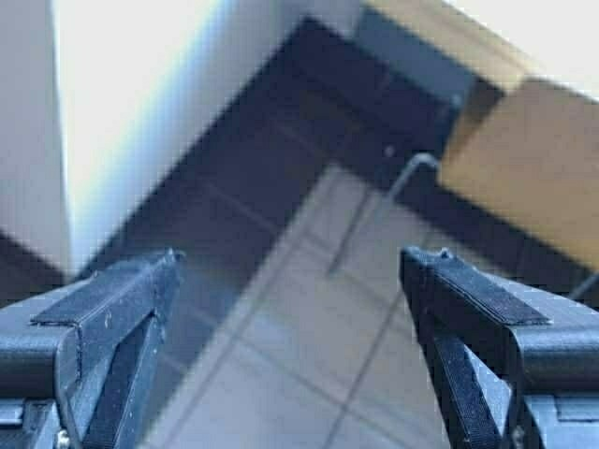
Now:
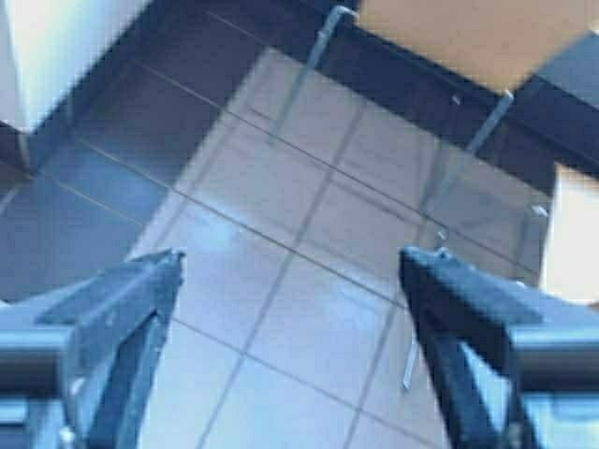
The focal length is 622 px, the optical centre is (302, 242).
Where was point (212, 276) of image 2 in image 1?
[256, 430]
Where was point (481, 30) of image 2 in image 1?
[585, 218]
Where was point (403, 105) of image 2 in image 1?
[473, 236]
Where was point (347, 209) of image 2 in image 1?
[406, 355]
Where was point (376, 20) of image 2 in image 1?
[465, 191]
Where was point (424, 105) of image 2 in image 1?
[495, 237]
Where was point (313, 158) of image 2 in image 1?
[372, 295]
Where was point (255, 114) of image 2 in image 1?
[314, 242]
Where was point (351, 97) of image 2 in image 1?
[417, 225]
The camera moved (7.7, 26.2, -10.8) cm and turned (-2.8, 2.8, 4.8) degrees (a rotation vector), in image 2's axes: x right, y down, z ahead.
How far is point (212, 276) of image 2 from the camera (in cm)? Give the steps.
Match in image 1: (256, 430)
Lens distortion: small
Corrected for the turn = (256, 430) rotated by (2.8, -2.8, -4.8) degrees = (241, 402)
Disparity in y = 402 - 276 = 126 px
Pixels from centre = 402 - 242 = 160 px
Depth = (focal length * move down - pixels from centre * move ahead) / disparity = (622 * 26.2 - 160 * (-10.8)) / 126 = (16296.4 - (-1728)) / 126 = 18024.4 / 126 = 143.1 cm
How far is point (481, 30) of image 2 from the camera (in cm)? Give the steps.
Match in image 1: (585, 218)
Lens distortion: small
Corrected for the turn = (585, 218) rotated by (2.8, -2.8, -4.8) degrees = (546, 166)
Disparity in y = 166 - 30 = 136 px
Pixels from centre = 166 - 242 = -76 px
Depth = (focal length * move down - pixels from centre * move ahead) / disparity = (622 * 26.2 - (-76) * (-10.8)) / 136 = (16296.4 - 820.8) / 136 = 15475.6 / 136 = 113.8 cm
